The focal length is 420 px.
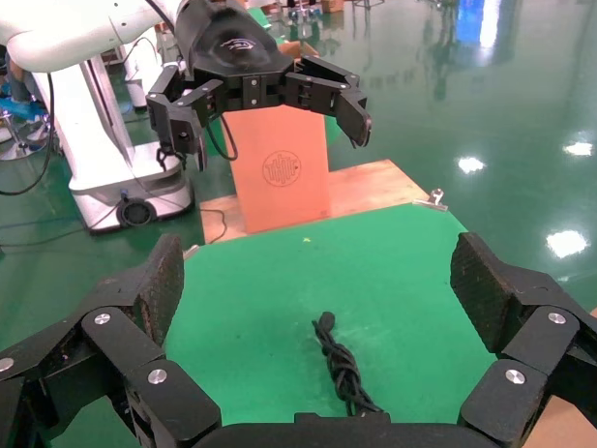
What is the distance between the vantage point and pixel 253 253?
31.86 inches

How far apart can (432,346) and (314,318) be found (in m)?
0.179

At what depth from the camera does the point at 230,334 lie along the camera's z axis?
65.0 centimetres

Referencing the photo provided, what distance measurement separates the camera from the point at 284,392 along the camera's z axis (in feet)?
1.842

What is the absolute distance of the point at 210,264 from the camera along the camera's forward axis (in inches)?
31.11

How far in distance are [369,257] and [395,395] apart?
278 mm

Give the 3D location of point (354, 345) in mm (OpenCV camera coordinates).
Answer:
(81, 178, 615)

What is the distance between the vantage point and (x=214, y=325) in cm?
66.7

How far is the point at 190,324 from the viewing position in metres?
0.669

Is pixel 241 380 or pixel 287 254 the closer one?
pixel 241 380

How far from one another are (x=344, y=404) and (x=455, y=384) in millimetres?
148

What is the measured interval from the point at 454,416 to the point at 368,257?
1.034ft

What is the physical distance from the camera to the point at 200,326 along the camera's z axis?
0.666 meters

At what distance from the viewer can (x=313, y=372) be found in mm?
584

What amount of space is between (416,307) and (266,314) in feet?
0.782

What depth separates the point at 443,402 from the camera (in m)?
0.536

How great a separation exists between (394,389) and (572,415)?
20.8 centimetres

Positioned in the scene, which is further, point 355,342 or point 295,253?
point 295,253

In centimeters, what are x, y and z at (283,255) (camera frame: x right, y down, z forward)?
(-2.8, 6.0, 80.0)

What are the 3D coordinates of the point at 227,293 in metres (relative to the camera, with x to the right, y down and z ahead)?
(-0.122, 0.120, 0.723)
